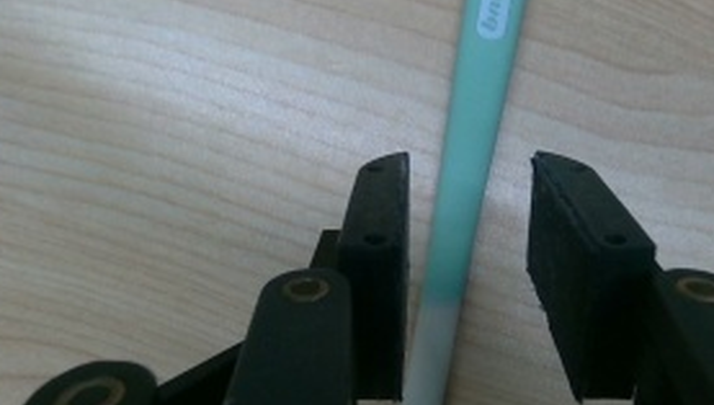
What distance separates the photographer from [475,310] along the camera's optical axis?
0.14m

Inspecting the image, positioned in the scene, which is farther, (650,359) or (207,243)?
(207,243)

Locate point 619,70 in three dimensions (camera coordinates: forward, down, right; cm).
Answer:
(13.6, -3.4, 6.8)

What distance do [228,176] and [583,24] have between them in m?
0.10

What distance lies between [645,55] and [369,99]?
0.07m

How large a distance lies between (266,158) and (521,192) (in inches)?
2.54

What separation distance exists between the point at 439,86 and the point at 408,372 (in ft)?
0.23

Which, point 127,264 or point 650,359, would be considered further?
point 127,264

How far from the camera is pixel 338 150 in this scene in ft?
0.47

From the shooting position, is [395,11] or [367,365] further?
[395,11]

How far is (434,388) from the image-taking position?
132mm

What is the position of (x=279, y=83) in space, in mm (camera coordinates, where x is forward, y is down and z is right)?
(144, -30, -19)

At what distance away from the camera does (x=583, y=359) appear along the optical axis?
0.08 metres

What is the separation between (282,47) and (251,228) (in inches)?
1.84

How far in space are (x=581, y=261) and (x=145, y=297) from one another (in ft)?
0.35

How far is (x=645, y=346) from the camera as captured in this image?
7.1 cm

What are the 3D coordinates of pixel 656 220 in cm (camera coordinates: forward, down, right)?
(13.3, 0.5, 7.5)

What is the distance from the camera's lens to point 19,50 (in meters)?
0.15

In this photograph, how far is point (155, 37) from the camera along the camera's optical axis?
14.9 centimetres

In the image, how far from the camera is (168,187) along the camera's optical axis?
146 millimetres

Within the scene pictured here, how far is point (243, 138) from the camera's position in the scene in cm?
14.4
